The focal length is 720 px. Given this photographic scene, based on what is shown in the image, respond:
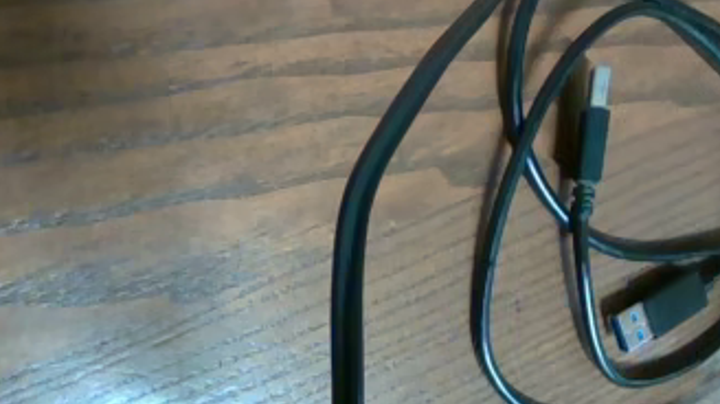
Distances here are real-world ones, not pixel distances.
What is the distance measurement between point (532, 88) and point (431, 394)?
0.301 ft

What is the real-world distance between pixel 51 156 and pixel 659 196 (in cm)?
18.4

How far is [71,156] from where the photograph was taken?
0.15 meters

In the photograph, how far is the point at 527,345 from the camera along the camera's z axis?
21.3 cm

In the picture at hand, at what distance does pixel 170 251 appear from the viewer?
0.16 metres

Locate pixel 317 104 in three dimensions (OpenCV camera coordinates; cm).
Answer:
(-1.1, -2.4, 17.7)

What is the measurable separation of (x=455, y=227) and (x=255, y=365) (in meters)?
0.07

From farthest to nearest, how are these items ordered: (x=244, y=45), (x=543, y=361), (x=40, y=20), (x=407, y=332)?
(x=543, y=361) > (x=407, y=332) > (x=244, y=45) > (x=40, y=20)

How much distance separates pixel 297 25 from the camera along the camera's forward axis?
17.4 cm

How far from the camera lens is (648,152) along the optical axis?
231mm

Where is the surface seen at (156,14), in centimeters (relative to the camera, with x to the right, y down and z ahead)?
(-4.5, -4.2, 15.8)

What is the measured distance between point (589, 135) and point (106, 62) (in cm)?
13.3

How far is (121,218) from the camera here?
0.16 meters

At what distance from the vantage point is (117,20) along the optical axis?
0.506ft

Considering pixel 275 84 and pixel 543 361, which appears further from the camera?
pixel 543 361

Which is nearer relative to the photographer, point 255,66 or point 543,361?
point 255,66

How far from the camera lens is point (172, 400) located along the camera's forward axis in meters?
0.16

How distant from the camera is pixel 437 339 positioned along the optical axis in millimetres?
198

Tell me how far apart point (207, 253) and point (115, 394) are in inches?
1.47

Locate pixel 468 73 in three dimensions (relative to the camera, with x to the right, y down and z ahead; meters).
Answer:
(0.030, -0.035, 0.197)

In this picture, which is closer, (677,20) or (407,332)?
(407,332)

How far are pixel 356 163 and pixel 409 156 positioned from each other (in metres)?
0.02

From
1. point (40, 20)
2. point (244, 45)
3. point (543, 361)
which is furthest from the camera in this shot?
point (543, 361)
